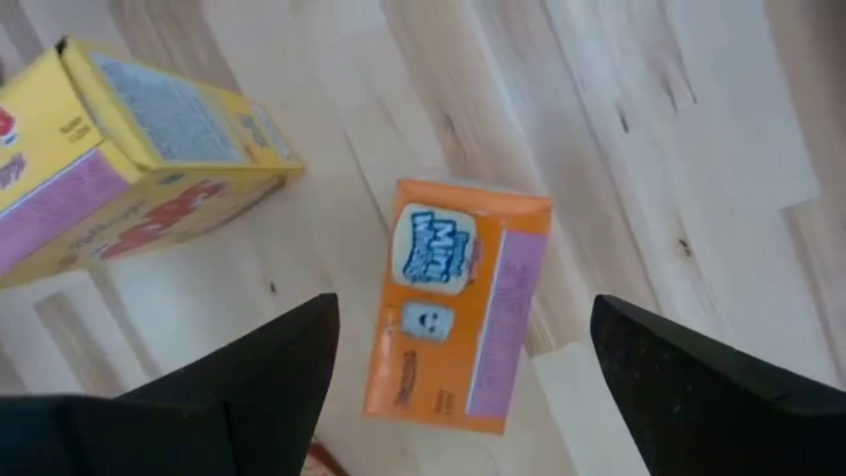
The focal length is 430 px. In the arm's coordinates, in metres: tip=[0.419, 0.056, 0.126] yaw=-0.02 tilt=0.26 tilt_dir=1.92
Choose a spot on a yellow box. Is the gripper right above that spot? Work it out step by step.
Yellow box: at (132, 159)
Going straight down, the gripper lands at: (467, 305)
Error right in the image ≈ -0.092 m
Error up in the image ≈ 0.039 m
Image right, in the arm's axes = (cos(yaw), sin(yaw)) = (cos(-0.02), sin(-0.02)) = (1.000, -0.020)
Image up, in the arm's axes = (-sin(yaw), cos(yaw)) = (0.020, 1.000)
Move = error right * image right + error up * image up = -0.092 * (1.000, -0.020) + 0.039 * (0.020, 1.000) = (-0.091, 0.041) m
Goal = tip + move = (0.419, 0.056) + (-0.091, 0.041) = (0.328, 0.097) m
Distance to move = sqrt((-0.091)^2 + 0.041^2) = 0.100 m
Lined up (within 0.02 m)? 0.100 >= 0.02, so no
